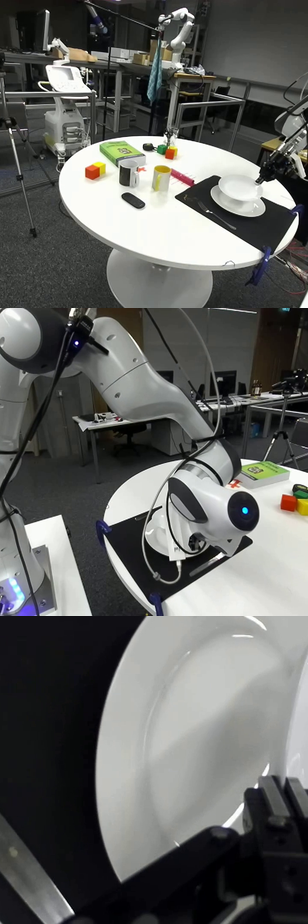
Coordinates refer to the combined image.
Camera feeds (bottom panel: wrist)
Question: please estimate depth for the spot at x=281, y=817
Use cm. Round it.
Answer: 12 centimeters from the camera.

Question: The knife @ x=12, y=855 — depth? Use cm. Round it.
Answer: I'd say 20 centimeters.

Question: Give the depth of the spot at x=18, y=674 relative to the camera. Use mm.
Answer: 184 millimeters or so.

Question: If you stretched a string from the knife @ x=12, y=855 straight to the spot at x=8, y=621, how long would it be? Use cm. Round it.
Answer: That's roughly 10 centimeters.

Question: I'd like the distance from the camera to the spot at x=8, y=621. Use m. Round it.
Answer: 0.18 meters or so.

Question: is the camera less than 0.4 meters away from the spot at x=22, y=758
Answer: yes

